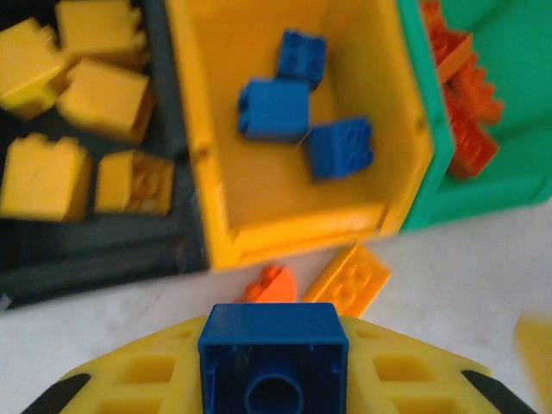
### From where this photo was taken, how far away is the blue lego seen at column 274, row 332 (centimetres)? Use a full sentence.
As far as I can tell, the blue lego seen at column 274, row 332 is 7.3 centimetres from the camera.

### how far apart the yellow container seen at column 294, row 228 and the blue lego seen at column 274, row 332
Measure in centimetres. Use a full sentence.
distance from the yellow container seen at column 294, row 228 to the blue lego seen at column 274, row 332 is roughly 12.0 centimetres

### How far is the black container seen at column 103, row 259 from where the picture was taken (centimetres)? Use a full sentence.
The distance from the camera to the black container seen at column 103, row 259 is 17.1 centimetres.

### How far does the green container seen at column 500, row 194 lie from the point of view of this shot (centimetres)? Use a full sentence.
The range from the camera to the green container seen at column 500, row 194 is 22.3 centimetres.

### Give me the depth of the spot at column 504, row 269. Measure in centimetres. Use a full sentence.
In this image, the depth of the spot at column 504, row 269 is roughly 26.6 centimetres.

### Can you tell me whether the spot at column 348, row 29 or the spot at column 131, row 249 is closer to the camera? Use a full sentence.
Of the spot at column 348, row 29 and the spot at column 131, row 249, the shallower in depth is the spot at column 131, row 249.

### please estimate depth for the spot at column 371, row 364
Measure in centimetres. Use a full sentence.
The z-distance from the camera to the spot at column 371, row 364 is 6.5 centimetres.

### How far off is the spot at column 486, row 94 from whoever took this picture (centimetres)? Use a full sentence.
The camera depth at the spot at column 486, row 94 is 24.4 centimetres.

